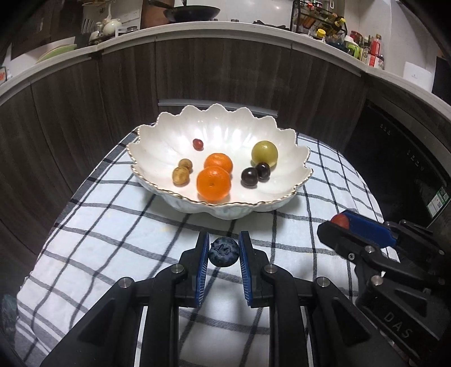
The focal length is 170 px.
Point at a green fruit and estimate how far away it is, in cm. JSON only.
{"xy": [265, 152], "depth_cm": 27.3}
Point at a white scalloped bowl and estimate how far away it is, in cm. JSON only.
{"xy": [224, 131], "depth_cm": 35.5}
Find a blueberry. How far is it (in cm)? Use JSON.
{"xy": [224, 250], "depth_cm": 11.2}
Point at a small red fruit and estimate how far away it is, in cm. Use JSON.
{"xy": [198, 144], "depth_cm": 31.7}
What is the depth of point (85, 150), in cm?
70.2
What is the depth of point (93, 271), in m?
0.15
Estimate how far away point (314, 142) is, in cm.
40.1
